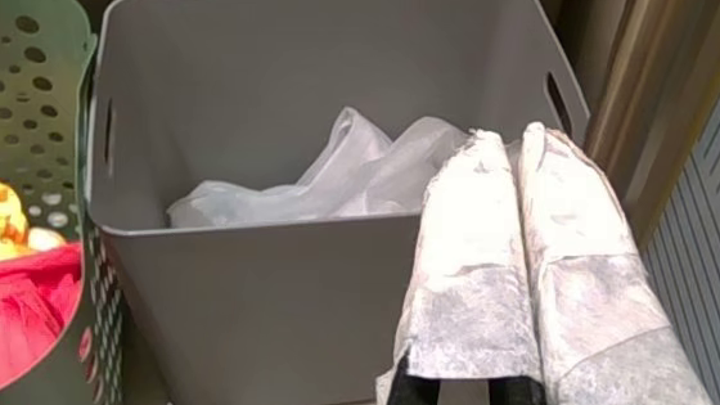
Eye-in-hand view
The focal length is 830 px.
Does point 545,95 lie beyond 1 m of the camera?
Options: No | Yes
No
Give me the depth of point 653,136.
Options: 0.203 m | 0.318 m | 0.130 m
0.318 m
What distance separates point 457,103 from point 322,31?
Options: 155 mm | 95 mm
155 mm
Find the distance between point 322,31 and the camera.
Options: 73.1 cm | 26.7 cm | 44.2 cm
73.1 cm
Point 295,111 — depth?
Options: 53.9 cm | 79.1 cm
79.1 cm
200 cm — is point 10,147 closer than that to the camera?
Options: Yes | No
Yes
